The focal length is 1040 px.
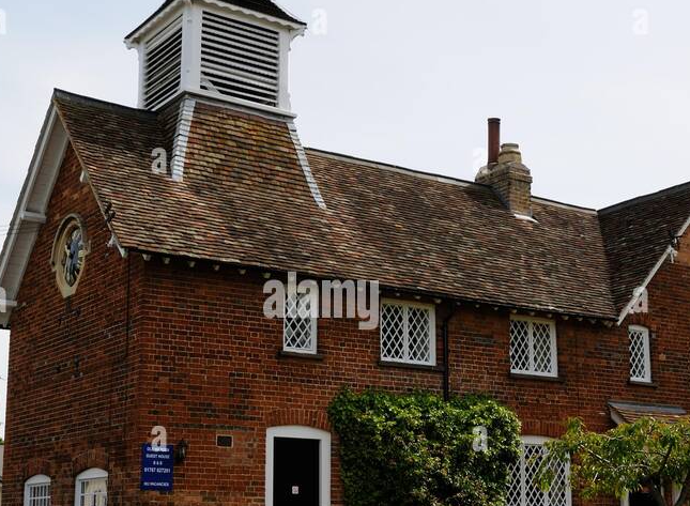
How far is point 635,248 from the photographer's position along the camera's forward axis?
83.0 ft

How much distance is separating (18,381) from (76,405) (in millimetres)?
3259

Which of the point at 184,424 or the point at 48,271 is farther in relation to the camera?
the point at 48,271

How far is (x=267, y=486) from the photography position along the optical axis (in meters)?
17.3

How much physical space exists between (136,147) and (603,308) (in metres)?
10.5

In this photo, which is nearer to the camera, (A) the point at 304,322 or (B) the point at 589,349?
(A) the point at 304,322

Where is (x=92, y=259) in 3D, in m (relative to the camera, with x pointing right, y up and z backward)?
(-4.60, -0.12, -18.88)

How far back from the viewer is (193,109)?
20.3 metres

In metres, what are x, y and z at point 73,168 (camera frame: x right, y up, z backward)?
(-5.24, 1.62, -20.14)

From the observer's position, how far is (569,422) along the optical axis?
18.5 metres

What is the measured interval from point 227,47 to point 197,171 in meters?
3.18

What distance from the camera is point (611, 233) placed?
26.8 meters

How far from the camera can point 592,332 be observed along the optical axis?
74.4 feet

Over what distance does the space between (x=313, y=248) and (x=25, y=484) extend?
748cm

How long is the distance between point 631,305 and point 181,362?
10995 mm

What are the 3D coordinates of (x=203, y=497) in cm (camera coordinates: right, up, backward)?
(-230, -399, -1662)

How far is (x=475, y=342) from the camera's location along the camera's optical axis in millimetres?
20770

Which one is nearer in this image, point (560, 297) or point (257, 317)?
point (257, 317)

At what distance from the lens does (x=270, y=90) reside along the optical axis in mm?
21805

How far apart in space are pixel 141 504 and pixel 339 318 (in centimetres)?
509

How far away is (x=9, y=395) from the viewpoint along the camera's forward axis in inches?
848
